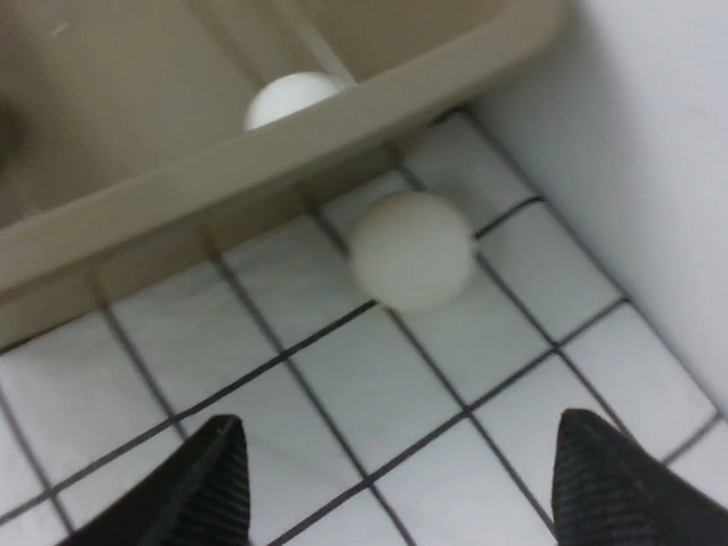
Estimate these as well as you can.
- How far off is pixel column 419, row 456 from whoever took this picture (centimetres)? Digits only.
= 21.9
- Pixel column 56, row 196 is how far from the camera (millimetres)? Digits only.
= 245
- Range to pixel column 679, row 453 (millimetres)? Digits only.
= 227
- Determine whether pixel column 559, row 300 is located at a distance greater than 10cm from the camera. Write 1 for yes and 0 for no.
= 1
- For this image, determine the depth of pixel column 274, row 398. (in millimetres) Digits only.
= 222
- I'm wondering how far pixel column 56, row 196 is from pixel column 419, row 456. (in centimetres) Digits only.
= 15.4
